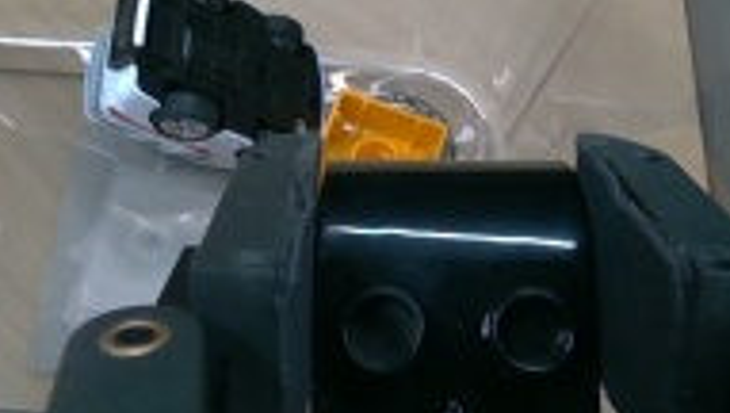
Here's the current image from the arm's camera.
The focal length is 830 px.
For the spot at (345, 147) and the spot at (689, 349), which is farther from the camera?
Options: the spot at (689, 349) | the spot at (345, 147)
the spot at (345, 147)
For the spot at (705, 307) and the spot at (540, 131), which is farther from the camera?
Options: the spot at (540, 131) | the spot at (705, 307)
the spot at (540, 131)
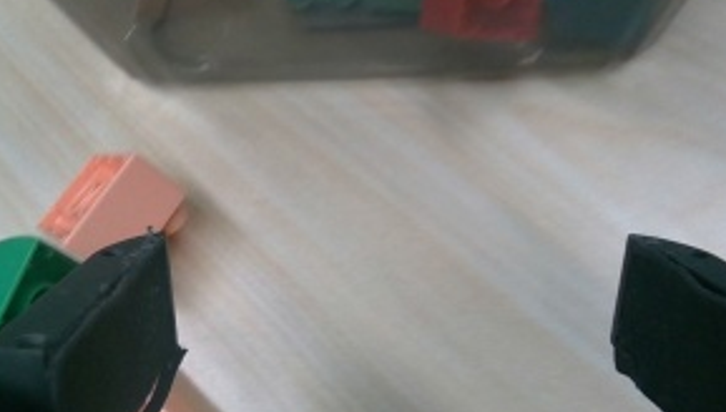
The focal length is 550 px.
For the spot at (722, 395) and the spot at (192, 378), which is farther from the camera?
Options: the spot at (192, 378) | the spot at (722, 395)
the spot at (192, 378)
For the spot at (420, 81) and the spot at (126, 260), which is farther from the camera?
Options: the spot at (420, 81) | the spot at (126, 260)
the spot at (420, 81)
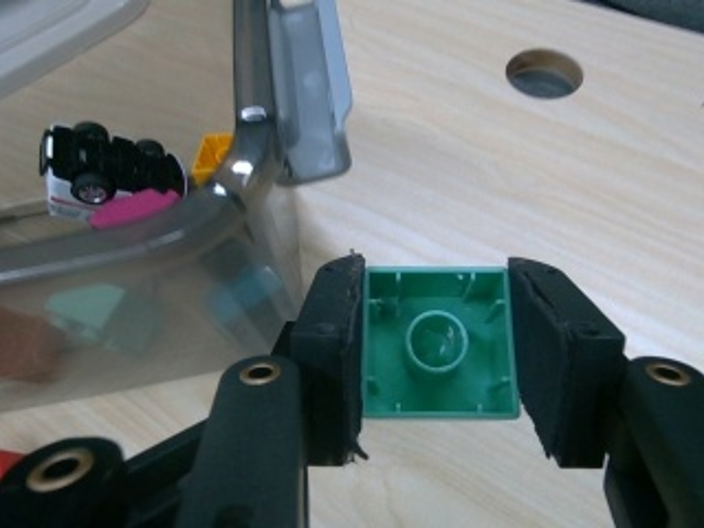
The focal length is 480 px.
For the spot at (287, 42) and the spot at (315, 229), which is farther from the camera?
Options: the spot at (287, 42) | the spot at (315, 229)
the spot at (315, 229)
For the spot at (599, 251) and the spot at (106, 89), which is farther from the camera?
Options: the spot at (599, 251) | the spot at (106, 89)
the spot at (106, 89)
